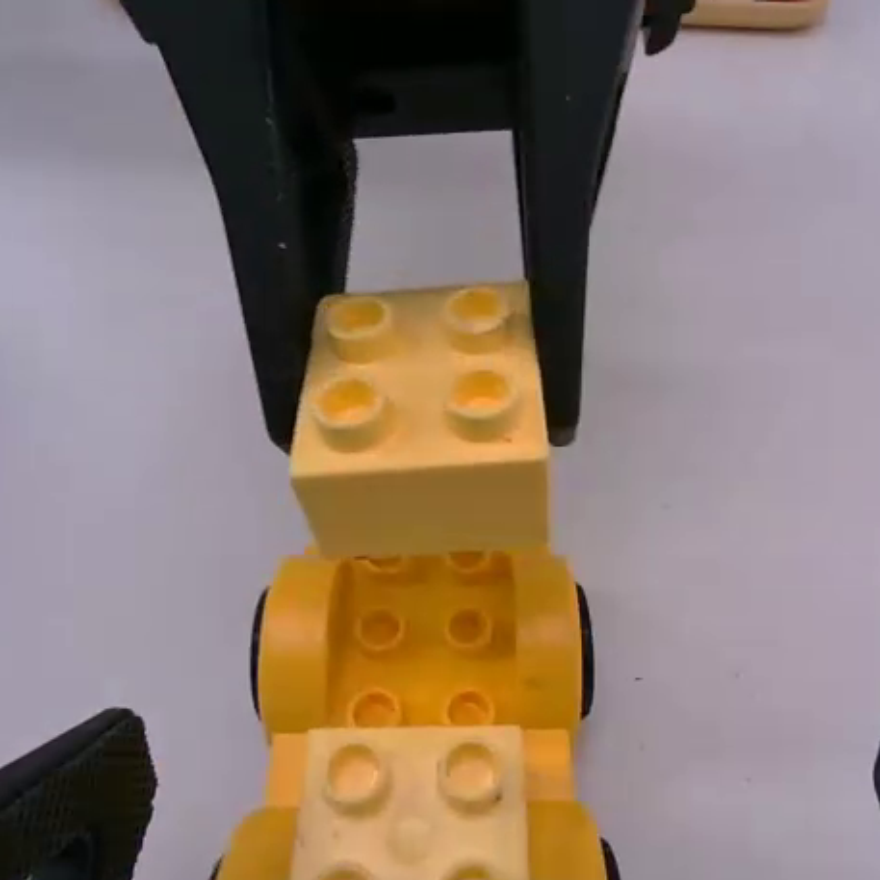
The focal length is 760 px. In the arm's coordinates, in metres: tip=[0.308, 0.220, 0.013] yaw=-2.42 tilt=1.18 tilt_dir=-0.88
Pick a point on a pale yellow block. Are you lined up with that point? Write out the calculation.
Pale yellow block: pixel (413, 813)
Spot straight below the gripper: (507, 778)
Error right in the image ≈ -0.012 m
Error up in the image ≈ -0.005 m
Image right, in the arm's axes = (cos(yaw), sin(yaw)) = (cos(-2.42), sin(-2.42)) = (-0.751, -0.661)
Image up, in the arm's axes = (-sin(yaw), cos(yaw)) = (0.661, -0.751)
Move = error right * image right + error up * image up = -0.012 * (-0.751, -0.661) + (-0.005) * (0.661, -0.751) = (0.006, 0.012) m
Target = tip + move = (0.308, 0.220) + (0.006, 0.012) = (0.314, 0.232) m
Length of the move = sqrt(0.006^2 + 0.012^2) = 0.013 m
Lined up (within 0.02 m)? 0.013 < 0.02, so yes
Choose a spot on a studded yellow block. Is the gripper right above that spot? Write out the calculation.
Studded yellow block: pixel (420, 432)
Spot straight below the gripper: (507, 778)
Error right in the image ≈ -0.013 m
Error up in the image ≈ 0.030 m
Image right, in the arm's axes = (cos(yaw), sin(yaw)) = (cos(-2.42), sin(-2.42)) = (-0.751, -0.661)
Image up, in the arm's axes = (-sin(yaw), cos(yaw)) = (0.661, -0.751)
Move = error right * image right + error up * image up = -0.013 * (-0.751, -0.661) + 0.030 * (0.661, -0.751) = (0.030, -0.014) m
Target = tip + move = (0.308, 0.220) + (0.030, -0.014) = (0.338, 0.206) m
Length of the move = sqrt(0.030^2 + (-0.014)^2) = 0.033 m
Lined up (within 0.02 m)? 0.033 >= 0.02, so no
